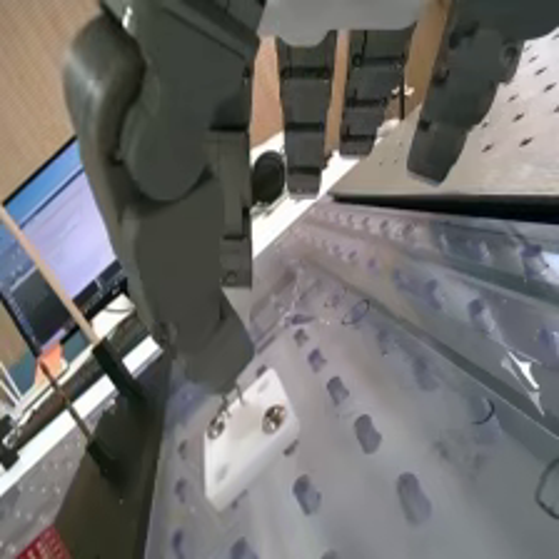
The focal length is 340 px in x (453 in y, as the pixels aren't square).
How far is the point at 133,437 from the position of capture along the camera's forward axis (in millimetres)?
208

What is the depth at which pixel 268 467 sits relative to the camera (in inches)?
5.00

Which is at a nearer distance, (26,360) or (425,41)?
(26,360)

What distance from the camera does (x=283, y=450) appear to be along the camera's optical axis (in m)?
0.128

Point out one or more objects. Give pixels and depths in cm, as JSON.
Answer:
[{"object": "small white block", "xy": [248, 452], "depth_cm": 12.9}]

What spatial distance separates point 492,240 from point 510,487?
0.283ft

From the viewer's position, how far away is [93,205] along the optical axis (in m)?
0.925

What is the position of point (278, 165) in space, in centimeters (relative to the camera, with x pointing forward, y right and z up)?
(93.9, -1.4, 23.3)

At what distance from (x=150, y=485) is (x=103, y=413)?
5.82 inches

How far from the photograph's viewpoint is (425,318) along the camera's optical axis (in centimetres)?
13.2

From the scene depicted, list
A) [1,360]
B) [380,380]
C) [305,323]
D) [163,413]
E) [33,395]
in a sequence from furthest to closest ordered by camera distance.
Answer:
[1,360] > [33,395] > [163,413] > [305,323] > [380,380]

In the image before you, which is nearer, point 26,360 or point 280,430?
point 280,430

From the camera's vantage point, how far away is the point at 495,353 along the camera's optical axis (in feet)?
0.335

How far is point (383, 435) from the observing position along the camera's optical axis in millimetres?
106

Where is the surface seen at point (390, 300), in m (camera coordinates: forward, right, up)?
(0.155, 0.049, -0.008)

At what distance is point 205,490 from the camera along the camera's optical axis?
0.129m

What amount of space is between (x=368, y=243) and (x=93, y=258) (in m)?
0.926

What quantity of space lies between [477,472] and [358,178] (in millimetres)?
284
